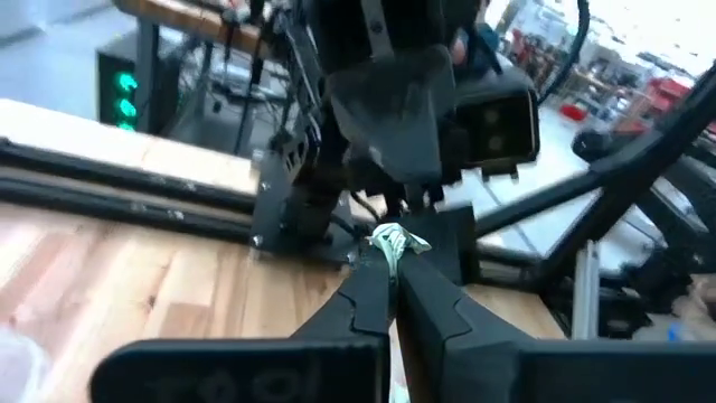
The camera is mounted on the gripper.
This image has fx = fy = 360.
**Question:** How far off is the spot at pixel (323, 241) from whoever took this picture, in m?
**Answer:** 0.426

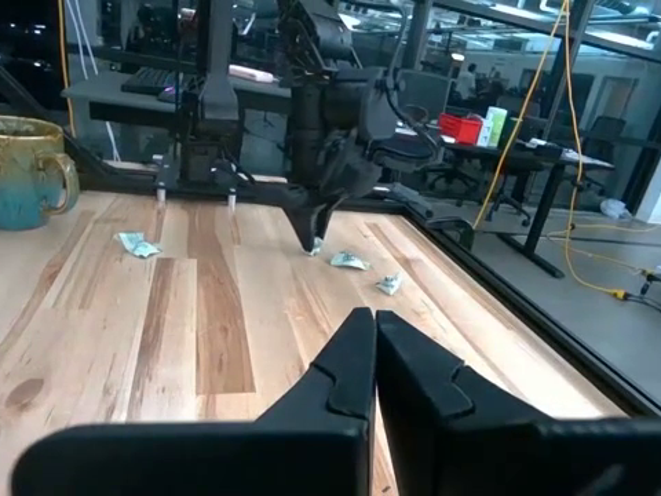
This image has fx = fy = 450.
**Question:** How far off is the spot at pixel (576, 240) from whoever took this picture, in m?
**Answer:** 3.956

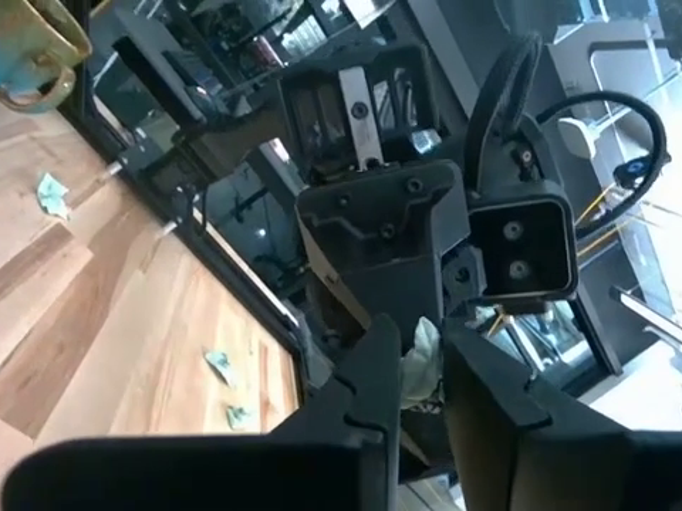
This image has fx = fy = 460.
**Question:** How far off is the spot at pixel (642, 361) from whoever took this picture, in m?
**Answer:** 4.417

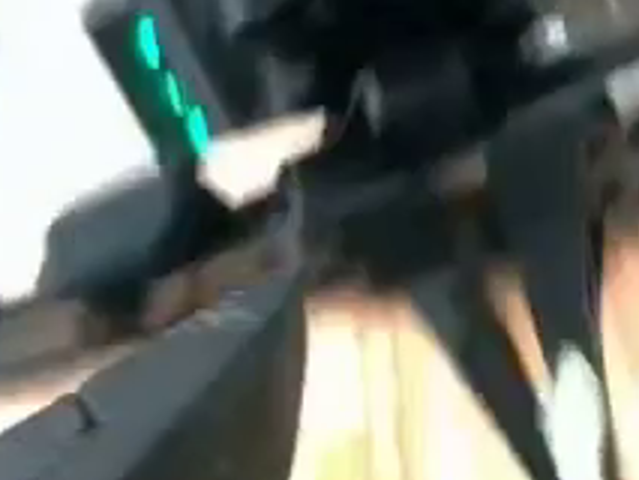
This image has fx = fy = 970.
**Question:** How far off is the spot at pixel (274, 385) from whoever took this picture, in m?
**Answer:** 0.095

